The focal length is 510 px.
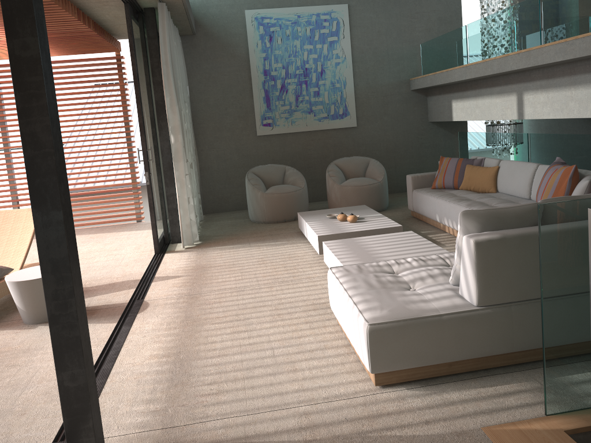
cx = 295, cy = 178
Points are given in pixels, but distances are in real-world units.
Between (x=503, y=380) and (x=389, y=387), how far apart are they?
59 centimetres

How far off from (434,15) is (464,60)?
191 centimetres

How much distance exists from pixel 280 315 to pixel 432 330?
4.75 feet

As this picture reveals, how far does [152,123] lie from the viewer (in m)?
6.39

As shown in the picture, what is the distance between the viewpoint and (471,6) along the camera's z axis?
29.5 feet

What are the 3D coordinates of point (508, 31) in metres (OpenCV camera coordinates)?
(2.55, -1.76, 6.11)

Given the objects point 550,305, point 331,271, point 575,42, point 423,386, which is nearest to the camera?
point 550,305

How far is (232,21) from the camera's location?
27.3ft

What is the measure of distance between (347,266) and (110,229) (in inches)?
222

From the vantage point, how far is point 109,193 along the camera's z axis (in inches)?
448

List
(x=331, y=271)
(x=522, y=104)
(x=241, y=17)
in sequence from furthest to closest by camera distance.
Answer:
(x=241, y=17)
(x=522, y=104)
(x=331, y=271)

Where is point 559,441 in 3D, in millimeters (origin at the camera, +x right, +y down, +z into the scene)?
(1108, 1103, 2140)

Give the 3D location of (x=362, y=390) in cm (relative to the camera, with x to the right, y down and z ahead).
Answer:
(35, 111, 267)

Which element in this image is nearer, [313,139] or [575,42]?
[575,42]

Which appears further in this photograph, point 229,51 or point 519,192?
point 229,51

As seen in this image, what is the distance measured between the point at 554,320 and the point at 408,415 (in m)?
0.80

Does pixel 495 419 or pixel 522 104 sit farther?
pixel 522 104

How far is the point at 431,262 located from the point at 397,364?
99cm

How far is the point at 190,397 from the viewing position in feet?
9.03

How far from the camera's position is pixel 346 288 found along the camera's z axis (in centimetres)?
310

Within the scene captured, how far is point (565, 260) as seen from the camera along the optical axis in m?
2.25

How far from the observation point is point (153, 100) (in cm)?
664

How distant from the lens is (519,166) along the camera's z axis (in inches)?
219
